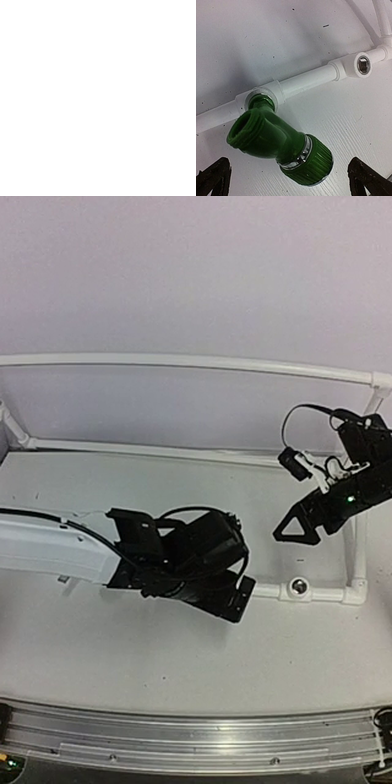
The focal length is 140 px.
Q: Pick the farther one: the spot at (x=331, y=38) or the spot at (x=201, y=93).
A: the spot at (x=331, y=38)
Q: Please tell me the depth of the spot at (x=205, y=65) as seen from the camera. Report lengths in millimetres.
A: roughly 206 mm
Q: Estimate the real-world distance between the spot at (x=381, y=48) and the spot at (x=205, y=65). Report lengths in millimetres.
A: roughly 330 mm
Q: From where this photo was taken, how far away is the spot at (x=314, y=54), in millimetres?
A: roughly 233 mm
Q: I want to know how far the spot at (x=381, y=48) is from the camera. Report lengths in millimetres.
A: roughly 224 mm
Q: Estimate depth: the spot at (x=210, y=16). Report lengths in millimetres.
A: roughly 226 mm
